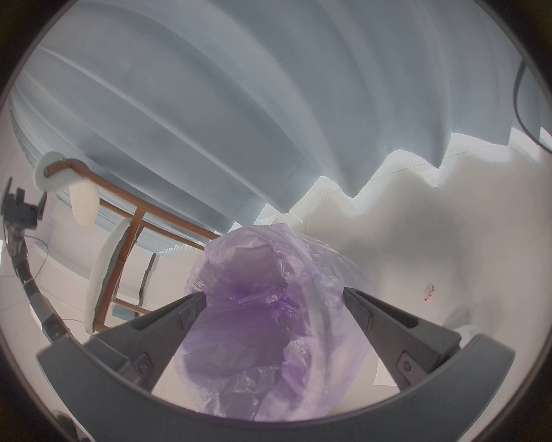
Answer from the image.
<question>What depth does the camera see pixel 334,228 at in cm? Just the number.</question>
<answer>36.3</answer>
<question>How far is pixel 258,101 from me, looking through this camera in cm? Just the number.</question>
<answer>26.2</answer>
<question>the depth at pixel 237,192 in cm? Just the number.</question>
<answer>49.2</answer>
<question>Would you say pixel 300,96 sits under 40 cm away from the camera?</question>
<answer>yes</answer>
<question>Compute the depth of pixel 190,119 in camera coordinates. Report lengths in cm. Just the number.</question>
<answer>23.6</answer>
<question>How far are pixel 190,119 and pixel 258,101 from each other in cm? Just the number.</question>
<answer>14.6</answer>
